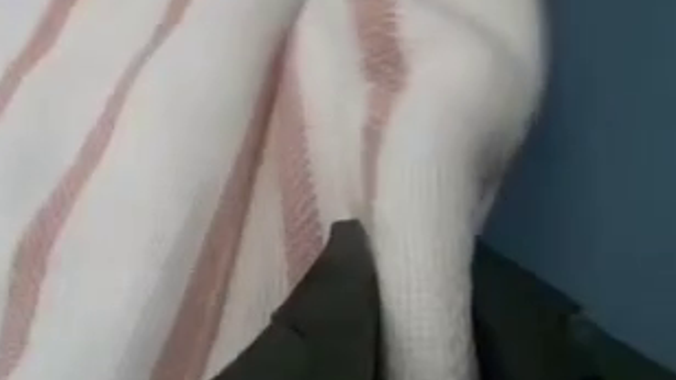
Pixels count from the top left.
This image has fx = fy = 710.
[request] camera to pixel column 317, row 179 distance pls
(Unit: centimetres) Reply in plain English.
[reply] Somewhere near 12.6cm.
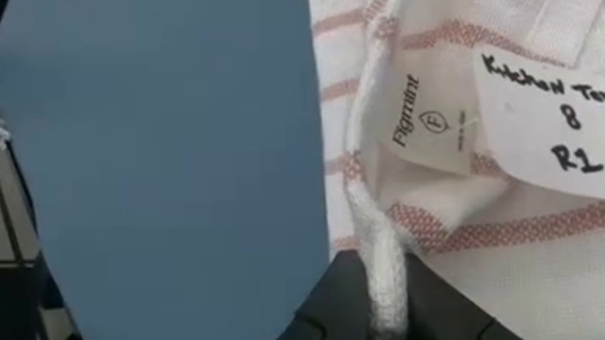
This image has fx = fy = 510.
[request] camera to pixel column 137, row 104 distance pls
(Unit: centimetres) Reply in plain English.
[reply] Somewhere near 32.4cm.
